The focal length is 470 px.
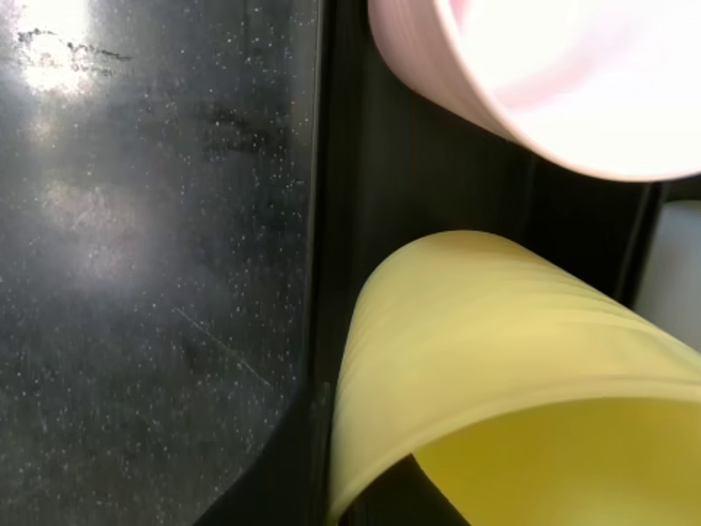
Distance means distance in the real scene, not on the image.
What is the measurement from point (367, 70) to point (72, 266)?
11.3cm

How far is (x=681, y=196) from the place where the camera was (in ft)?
0.533

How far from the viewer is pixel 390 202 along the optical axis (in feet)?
0.518

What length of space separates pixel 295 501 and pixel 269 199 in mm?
106

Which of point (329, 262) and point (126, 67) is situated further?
point (329, 262)

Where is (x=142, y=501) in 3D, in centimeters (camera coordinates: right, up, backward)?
(-8.3, -9.5, -18.1)

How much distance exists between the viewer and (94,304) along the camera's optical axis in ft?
0.501

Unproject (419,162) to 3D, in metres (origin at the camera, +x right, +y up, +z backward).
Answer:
(0.022, 0.032, -0.155)

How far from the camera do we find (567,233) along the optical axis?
0.514ft

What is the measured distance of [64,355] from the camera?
6.16 inches

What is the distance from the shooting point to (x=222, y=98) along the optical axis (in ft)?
0.461

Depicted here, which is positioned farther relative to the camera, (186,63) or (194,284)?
(194,284)

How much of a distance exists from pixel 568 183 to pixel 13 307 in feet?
0.608

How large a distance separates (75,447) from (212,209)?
10.6 cm

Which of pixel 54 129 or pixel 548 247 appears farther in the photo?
pixel 548 247

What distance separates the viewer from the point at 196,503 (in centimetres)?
18.6

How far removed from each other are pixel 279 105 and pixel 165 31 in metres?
0.038

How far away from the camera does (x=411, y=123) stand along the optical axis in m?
0.151

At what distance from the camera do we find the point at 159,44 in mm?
133

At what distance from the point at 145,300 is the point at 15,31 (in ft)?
0.286

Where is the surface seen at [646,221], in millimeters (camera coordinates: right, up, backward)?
(81, 11, -136)
